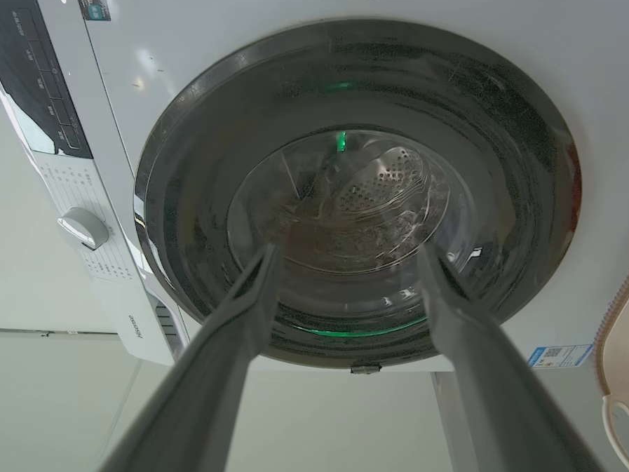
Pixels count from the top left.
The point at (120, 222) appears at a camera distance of 0.455 meters.
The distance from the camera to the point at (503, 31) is 0.293 meters.
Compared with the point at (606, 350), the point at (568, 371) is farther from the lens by 0.209 meters.
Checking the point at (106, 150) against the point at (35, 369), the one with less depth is the point at (106, 150).
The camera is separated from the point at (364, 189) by 0.442 meters.
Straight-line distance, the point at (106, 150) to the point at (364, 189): 0.297 meters.
